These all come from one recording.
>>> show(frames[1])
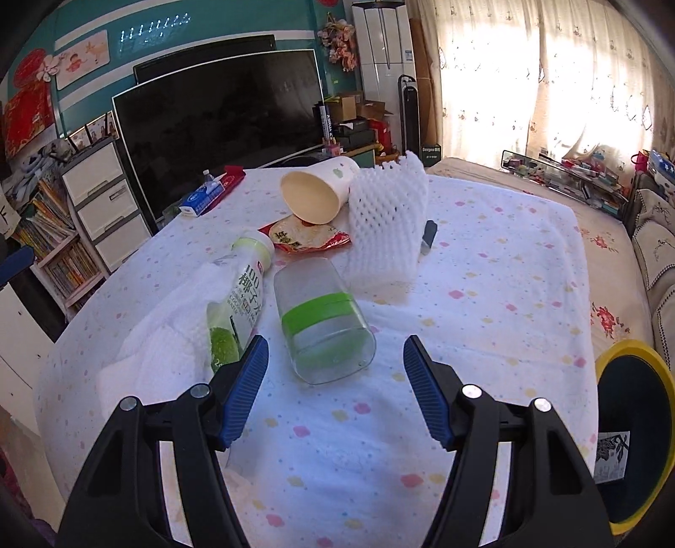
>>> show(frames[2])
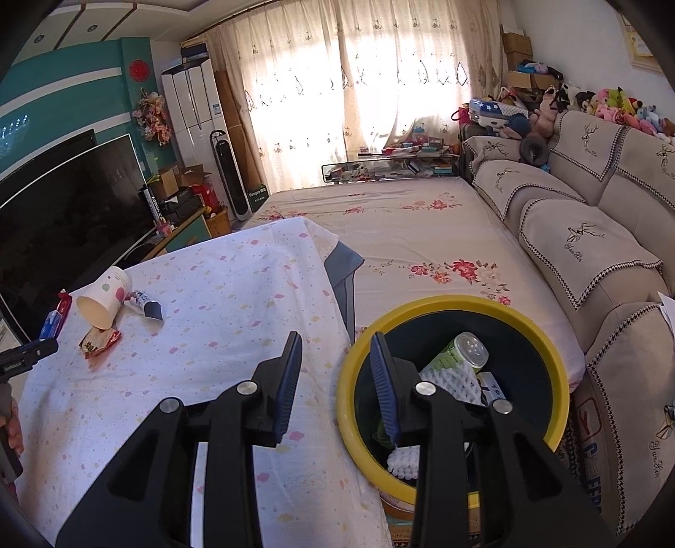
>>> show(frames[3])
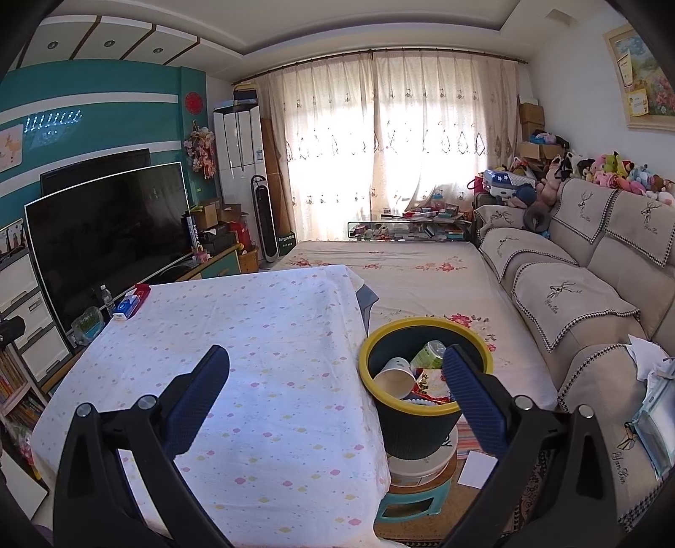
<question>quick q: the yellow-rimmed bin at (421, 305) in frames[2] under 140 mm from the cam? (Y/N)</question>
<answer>N.</answer>
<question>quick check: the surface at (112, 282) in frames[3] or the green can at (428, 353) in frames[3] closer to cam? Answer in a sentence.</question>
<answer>Between the surface at (112, 282) in frames[3] and the green can at (428, 353) in frames[3], the one that comes first in depth is the green can at (428, 353) in frames[3].</answer>
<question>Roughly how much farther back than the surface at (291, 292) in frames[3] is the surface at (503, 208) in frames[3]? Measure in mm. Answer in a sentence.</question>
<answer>Subtracting the depth of the surface at (291, 292) in frames[3] from that of the surface at (503, 208) in frames[3] gives 1221 mm.</answer>
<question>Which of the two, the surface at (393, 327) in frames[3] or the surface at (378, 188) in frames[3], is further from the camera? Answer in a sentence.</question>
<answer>As for the surface at (393, 327) in frames[3] and the surface at (378, 188) in frames[3], the farther away is the surface at (378, 188) in frames[3].</answer>
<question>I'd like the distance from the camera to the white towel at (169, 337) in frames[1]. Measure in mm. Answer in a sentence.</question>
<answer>The estimated depth of the white towel at (169, 337) in frames[1] from the camera is 118 mm.</answer>
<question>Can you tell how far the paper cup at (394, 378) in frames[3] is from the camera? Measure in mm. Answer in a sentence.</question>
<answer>The depth of the paper cup at (394, 378) in frames[3] is 426 mm.</answer>
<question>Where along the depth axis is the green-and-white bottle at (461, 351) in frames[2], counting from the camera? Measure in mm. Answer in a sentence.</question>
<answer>The green-and-white bottle at (461, 351) in frames[2] has a depth from the camera of 257 mm.</answer>
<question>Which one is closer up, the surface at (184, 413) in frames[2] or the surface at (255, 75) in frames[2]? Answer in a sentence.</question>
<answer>Of the surface at (184, 413) in frames[2] and the surface at (255, 75) in frames[2], the one in front from the camera's view is the surface at (184, 413) in frames[2].</answer>
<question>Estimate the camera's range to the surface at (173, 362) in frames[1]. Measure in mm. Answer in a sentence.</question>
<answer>Seen from the camera, the surface at (173, 362) in frames[1] lies at a depth of 111 mm.</answer>
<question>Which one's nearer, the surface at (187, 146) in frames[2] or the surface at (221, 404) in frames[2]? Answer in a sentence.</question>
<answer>Of the two, the surface at (187, 146) in frames[2] and the surface at (221, 404) in frames[2], the one nearest the camera is the surface at (221, 404) in frames[2].</answer>
